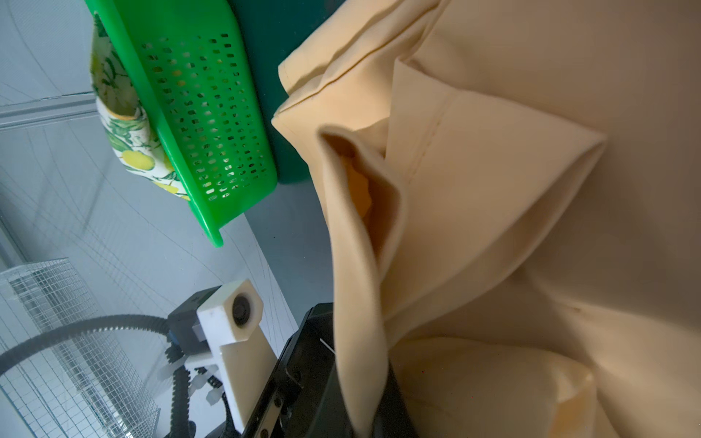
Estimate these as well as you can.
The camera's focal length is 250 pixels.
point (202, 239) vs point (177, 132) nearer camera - Point (177, 132).
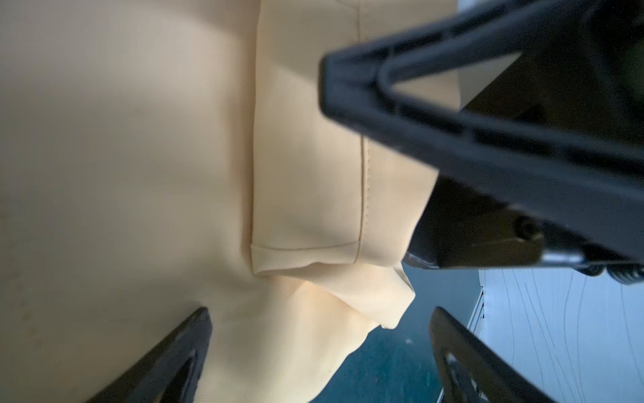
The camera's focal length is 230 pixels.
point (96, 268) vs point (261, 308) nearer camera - Point (96, 268).
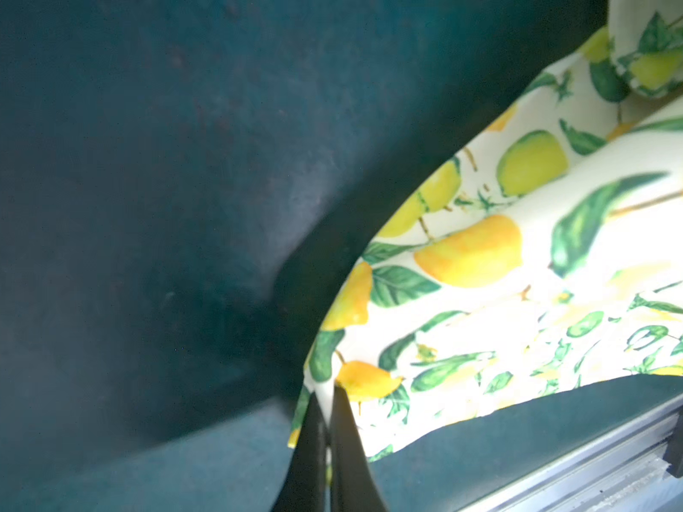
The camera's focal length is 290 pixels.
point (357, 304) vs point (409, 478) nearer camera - Point (357, 304).
